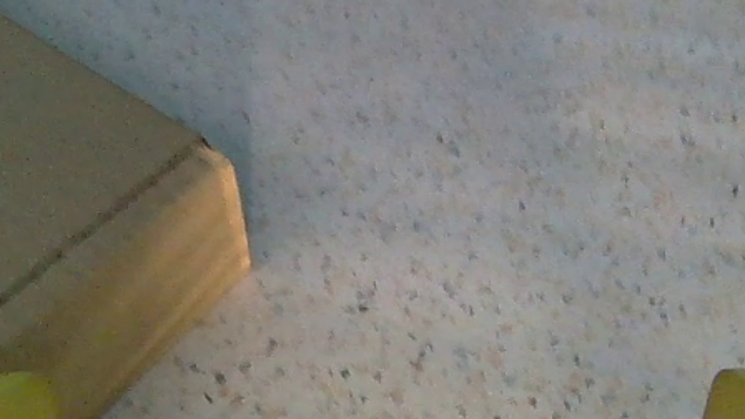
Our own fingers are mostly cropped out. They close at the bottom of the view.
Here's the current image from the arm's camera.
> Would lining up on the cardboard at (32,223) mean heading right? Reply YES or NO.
NO.
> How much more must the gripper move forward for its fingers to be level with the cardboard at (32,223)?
Roughly 2.1 inches ahead of the tips.
